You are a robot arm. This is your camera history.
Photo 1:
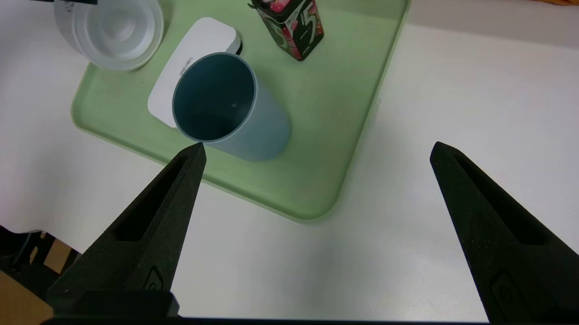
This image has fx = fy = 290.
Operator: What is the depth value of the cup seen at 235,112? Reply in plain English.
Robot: The z-distance from the camera to the cup seen at 235,112 is 292 millimeters.
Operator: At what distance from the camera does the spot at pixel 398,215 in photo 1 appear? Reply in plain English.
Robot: The spot at pixel 398,215 in photo 1 has a depth from the camera of 268 millimeters.
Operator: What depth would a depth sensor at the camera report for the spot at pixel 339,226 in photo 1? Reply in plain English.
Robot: The spot at pixel 339,226 in photo 1 sits 281 millimeters from the camera.
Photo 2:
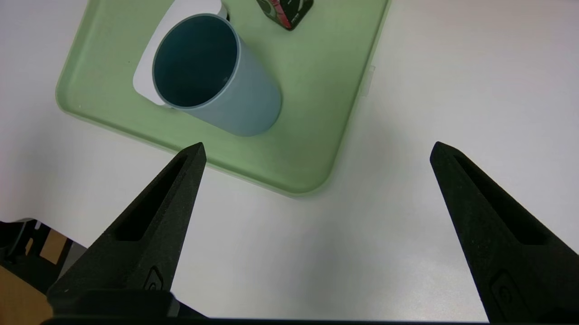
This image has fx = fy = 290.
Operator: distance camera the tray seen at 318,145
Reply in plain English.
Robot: From the viewpoint of this photo, the tray seen at 318,145 is 280 millimeters away.
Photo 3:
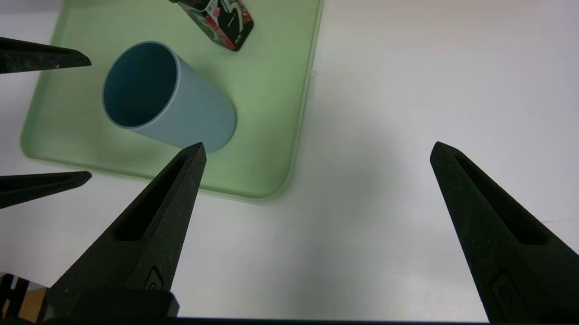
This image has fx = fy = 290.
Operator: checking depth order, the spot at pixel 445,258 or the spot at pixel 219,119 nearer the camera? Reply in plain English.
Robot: In the depth comparison of the spot at pixel 445,258 and the spot at pixel 219,119, the closer one is the spot at pixel 445,258.
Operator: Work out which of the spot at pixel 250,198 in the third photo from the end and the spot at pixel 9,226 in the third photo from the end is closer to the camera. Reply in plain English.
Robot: For the spot at pixel 250,198 in the third photo from the end versus the spot at pixel 9,226 in the third photo from the end, closer to the camera is the spot at pixel 250,198 in the third photo from the end.
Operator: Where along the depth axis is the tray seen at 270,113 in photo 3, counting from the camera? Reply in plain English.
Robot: The picture puts the tray seen at 270,113 in photo 3 at a depth of 302 millimeters.
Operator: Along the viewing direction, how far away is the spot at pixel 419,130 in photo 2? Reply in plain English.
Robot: The camera sees the spot at pixel 419,130 in photo 2 at a depth of 257 millimeters.
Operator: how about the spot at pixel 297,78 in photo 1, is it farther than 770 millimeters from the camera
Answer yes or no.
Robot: No.
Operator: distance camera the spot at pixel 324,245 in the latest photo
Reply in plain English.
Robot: The spot at pixel 324,245 in the latest photo sits 265 millimeters from the camera.
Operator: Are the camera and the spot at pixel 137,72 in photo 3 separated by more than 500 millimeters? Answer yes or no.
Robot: No.
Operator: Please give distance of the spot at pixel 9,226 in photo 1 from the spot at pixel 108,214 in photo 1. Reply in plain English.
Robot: Between the spot at pixel 9,226 in photo 1 and the spot at pixel 108,214 in photo 1, the distance is 173 millimeters.
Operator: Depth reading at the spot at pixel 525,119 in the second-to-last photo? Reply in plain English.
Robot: The camera's distance to the spot at pixel 525,119 in the second-to-last photo comes out to 235 millimeters.
